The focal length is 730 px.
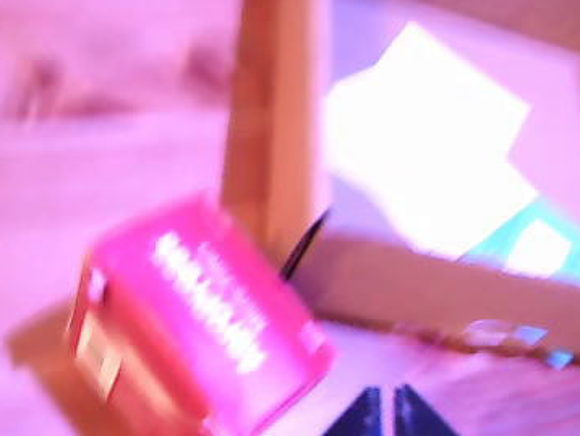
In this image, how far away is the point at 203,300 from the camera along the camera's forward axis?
199 millimetres

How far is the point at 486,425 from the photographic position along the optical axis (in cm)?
28.9

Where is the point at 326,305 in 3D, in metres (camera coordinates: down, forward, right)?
(0.033, 0.277, 0.014)

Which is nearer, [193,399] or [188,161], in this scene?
[193,399]

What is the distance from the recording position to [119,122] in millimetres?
313

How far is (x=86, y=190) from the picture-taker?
0.291 m

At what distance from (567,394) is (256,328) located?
0.178m

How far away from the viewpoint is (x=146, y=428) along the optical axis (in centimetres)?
23.4

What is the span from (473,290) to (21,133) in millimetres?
183

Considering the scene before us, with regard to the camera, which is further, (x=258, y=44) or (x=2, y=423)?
(x=258, y=44)

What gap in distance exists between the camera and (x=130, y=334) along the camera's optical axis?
20.4cm

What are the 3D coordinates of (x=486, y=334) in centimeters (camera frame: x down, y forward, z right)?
(4.8, 29.4, 8.1)

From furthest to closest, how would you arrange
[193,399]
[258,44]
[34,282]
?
[258,44], [34,282], [193,399]

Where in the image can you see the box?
(292, 98)

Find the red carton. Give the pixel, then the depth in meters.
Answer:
[198,336], 0.194 meters

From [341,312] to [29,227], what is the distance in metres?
0.118

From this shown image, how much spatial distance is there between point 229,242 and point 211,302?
21mm

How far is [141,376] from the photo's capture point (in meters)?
0.213

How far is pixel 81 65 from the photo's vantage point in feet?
1.063
